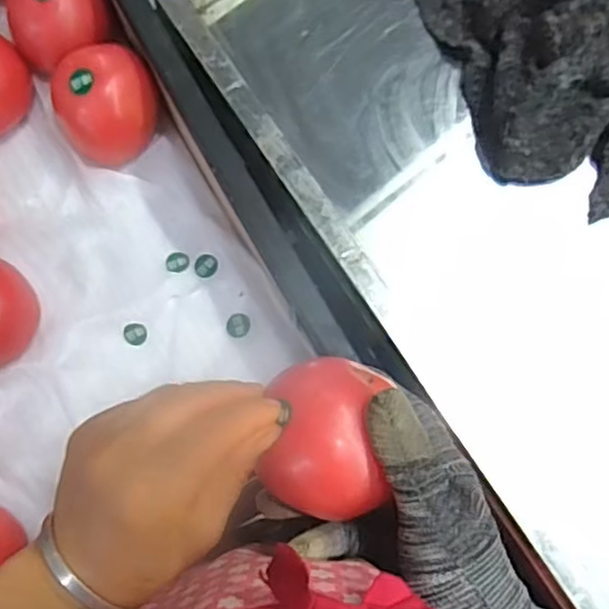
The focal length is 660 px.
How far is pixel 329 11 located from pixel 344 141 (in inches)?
3.65

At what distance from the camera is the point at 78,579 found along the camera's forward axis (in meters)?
0.26

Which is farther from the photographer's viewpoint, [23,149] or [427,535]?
[23,149]

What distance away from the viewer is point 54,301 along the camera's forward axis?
459mm

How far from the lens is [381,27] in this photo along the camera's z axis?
1.638 ft

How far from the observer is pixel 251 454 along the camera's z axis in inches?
11.02

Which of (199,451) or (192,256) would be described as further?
(192,256)

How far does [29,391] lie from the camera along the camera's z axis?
0.44 metres

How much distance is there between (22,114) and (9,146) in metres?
0.03

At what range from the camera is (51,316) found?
0.46 meters

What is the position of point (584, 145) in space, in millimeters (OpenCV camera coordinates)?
(168, -92, 454)

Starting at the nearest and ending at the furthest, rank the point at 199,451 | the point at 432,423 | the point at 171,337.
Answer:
the point at 199,451, the point at 432,423, the point at 171,337

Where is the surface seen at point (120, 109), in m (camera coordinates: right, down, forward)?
(-0.121, -0.122, 0.434)

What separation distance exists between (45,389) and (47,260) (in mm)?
94

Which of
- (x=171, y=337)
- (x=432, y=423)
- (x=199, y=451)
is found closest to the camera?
(x=199, y=451)

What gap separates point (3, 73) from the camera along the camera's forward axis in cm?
45.5

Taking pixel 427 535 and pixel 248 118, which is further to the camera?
pixel 248 118

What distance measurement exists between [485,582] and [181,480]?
0.13m

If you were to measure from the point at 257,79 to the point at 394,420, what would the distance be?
0.980 ft

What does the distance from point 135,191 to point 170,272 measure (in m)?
0.07

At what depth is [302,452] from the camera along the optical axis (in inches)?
12.03

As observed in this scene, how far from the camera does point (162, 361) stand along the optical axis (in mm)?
450

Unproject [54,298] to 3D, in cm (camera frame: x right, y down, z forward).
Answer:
(-18.2, -0.3, 45.9)
